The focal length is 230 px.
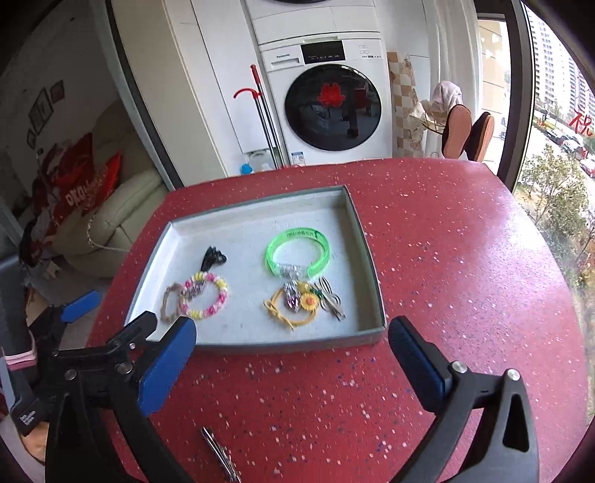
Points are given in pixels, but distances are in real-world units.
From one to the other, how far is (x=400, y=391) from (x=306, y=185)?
34.3cm

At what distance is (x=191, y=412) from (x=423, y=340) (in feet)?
0.734

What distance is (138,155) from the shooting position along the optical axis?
108.0cm

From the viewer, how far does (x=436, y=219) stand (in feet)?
0.905

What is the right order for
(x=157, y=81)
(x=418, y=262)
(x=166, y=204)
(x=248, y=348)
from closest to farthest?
(x=248, y=348)
(x=418, y=262)
(x=166, y=204)
(x=157, y=81)

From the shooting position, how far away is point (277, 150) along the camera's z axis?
120.1 cm

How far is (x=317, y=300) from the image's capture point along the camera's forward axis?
0.732ft

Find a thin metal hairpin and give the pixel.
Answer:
(221,455)

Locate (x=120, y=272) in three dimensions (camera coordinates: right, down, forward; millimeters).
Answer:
(-334, 37, 356)

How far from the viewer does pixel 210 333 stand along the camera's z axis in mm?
232

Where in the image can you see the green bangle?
[298, 237]

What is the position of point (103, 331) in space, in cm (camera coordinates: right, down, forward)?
(-31.3, 13.0, 27.0)

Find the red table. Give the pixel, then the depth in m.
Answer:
(446, 279), 0.215 m

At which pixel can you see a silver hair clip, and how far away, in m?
(331,297), 0.232 m

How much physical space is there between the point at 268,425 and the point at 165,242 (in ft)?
0.993

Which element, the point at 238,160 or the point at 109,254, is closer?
the point at 109,254

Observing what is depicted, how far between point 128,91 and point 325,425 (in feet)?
4.262

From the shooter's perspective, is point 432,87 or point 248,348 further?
point 432,87

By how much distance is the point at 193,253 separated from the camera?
32.9 cm

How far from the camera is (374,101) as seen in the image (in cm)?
91.8

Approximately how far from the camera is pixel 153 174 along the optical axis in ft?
3.320
